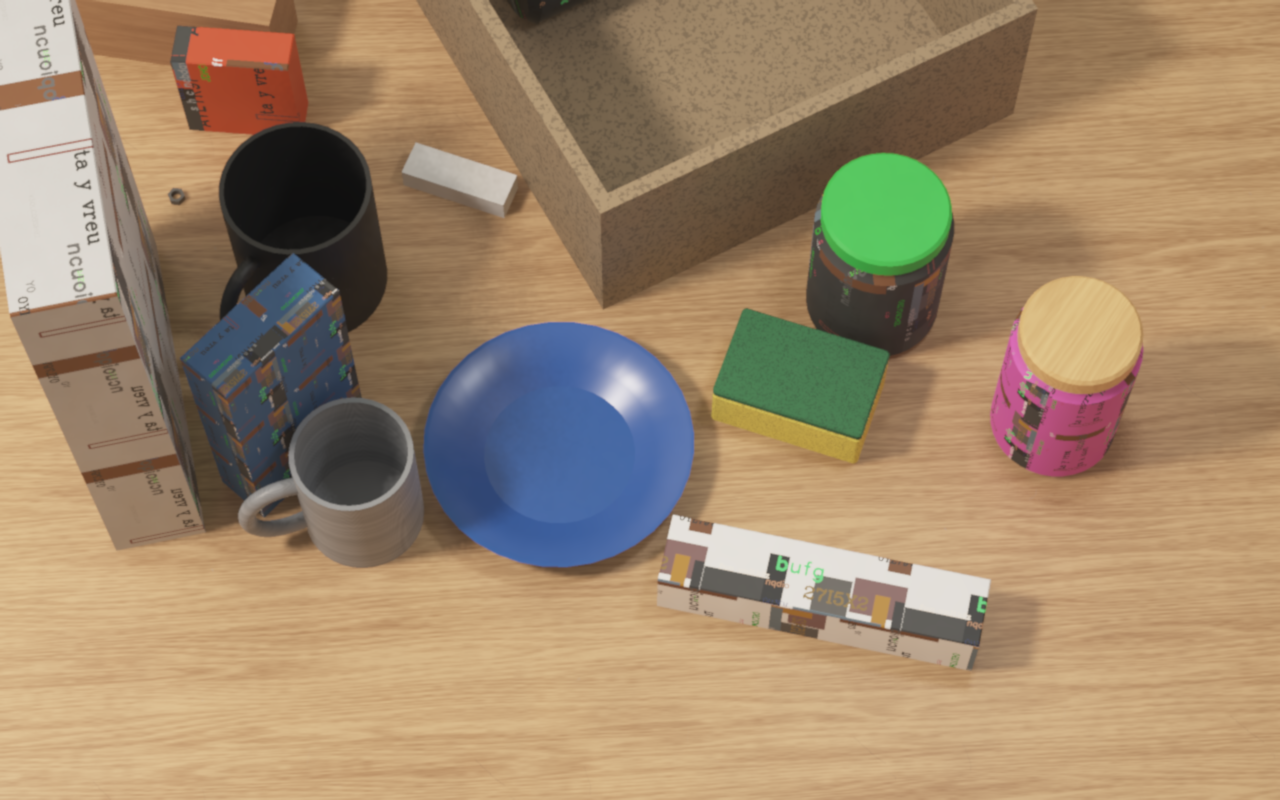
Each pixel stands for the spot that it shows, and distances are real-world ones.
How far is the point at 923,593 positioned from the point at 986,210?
0.286 m

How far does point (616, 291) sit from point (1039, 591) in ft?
1.039

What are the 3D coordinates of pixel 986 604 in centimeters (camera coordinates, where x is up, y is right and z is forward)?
(-11.7, 19.9, 154.5)

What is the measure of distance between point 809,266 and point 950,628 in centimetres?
24.4

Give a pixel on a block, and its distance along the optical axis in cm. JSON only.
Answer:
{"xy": [460, 180], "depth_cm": 169.5}

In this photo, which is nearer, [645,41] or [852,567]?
[852,567]

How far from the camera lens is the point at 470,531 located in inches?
62.39

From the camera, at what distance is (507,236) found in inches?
66.78

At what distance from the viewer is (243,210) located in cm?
164.1

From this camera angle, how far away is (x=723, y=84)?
5.715 feet

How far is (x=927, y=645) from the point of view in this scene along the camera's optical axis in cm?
154.8

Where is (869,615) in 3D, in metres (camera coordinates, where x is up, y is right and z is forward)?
(-0.123, 0.131, 1.541)

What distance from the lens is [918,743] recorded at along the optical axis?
1.550 m

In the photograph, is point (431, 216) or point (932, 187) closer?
point (932, 187)

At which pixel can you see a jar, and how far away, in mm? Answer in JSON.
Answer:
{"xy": [880, 252], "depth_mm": 1556}

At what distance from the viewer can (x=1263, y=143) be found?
5.662 feet

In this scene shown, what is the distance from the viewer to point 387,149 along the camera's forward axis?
172.4 cm

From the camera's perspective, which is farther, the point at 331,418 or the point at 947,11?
the point at 947,11

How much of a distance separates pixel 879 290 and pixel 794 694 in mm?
241
